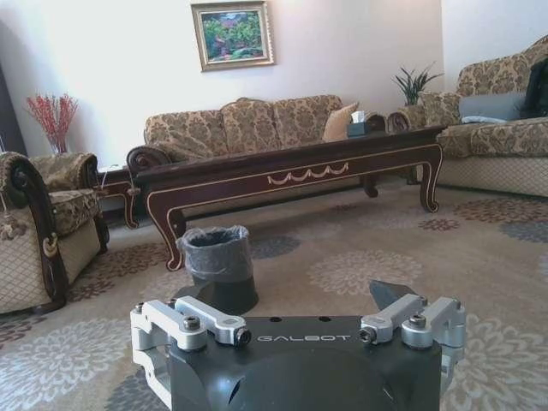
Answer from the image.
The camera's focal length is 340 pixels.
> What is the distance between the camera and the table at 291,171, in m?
Approximately 1.682 m.
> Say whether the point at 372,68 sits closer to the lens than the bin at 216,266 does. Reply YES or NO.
NO.
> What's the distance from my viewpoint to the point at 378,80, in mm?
Approximately 3814 mm.
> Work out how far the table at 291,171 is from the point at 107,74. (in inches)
Approximately 97.2 in.
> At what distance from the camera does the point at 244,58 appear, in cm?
Approximately 342.4 cm.
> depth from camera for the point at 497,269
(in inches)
Approximately 45.1 in.
